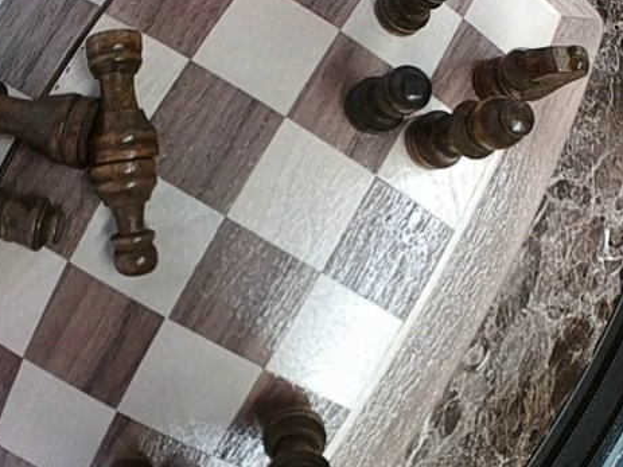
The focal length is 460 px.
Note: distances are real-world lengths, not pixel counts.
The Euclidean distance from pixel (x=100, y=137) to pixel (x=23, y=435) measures 87 millimetres.
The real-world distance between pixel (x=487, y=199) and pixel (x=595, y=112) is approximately 95 millimetres.
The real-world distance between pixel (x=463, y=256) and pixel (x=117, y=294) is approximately 99 millimetres.
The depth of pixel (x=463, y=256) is 135 millimetres.
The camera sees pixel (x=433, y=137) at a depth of 116 millimetres.
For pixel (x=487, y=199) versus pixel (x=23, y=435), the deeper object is pixel (x=487, y=199).
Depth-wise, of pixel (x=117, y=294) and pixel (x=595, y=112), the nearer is pixel (x=117, y=294).
